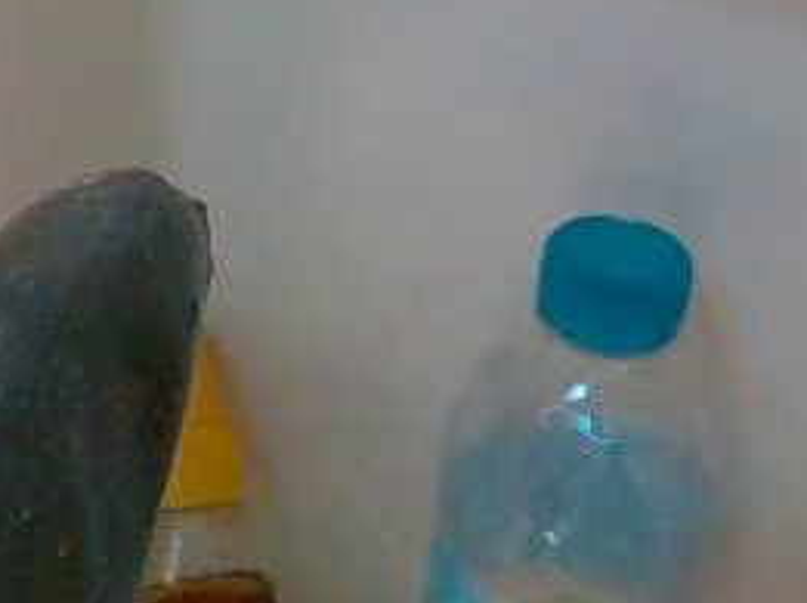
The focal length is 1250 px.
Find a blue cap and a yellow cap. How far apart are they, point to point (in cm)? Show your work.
Blue cap: pixel (613, 286), depth ≈ 23.9 cm
Yellow cap: pixel (208, 477), depth ≈ 31.8 cm
Gap in the image plane ≈ 11.3 cm
Depth gap = 31.8 − 23.9 = 7.9 cm
Total distance = √(gap in the image plane² + depth gap²) = √(11.3² + 7.9²) = 13.8 cm
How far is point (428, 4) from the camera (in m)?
0.26
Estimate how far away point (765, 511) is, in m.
0.28
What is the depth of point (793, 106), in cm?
23.8
